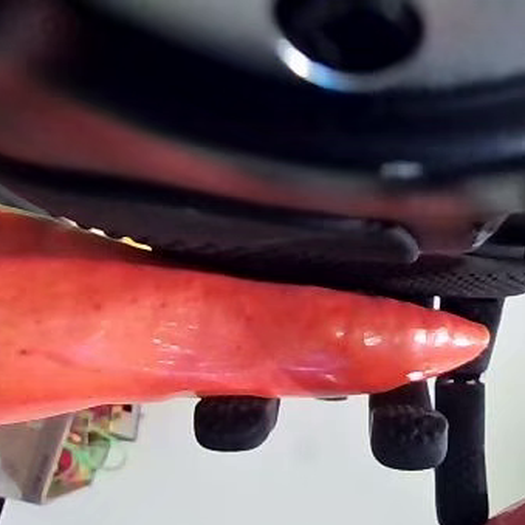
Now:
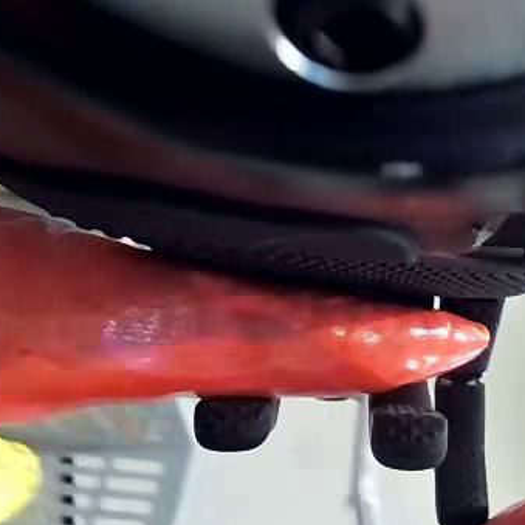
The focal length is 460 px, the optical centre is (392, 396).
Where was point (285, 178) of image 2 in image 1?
on the gripper
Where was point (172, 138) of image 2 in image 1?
on the gripper
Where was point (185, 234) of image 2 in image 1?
on the gripper
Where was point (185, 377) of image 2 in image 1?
on the gripper
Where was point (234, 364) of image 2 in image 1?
moved
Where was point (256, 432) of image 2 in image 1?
on the gripper
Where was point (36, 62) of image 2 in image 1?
on the gripper
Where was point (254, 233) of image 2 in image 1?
on the gripper
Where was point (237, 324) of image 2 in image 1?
moved
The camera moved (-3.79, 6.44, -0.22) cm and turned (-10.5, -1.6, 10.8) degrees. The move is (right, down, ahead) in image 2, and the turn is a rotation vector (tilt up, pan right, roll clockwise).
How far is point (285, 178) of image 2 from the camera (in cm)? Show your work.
In image 1: it moves with the camera, so can't triangulate
Estimated depth ≈ 4.8 cm
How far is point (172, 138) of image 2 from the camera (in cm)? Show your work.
In image 1: it moves with the camera, so can't triangulate
Estimated depth ≈ 4.3 cm
